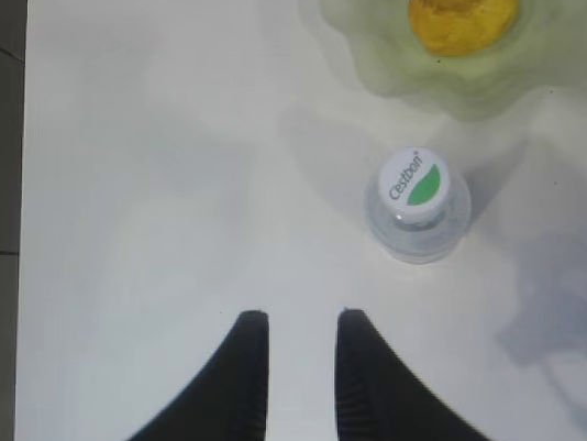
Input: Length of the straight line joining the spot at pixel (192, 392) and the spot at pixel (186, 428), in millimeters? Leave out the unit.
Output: 10
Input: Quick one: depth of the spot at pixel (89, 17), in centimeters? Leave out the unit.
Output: 51.2
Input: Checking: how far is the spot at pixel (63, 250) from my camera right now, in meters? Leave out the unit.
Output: 0.487
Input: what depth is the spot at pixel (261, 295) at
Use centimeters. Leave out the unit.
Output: 43.5
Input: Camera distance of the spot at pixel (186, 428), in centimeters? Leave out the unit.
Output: 7.5
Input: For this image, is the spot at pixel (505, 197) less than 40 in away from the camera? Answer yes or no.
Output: yes
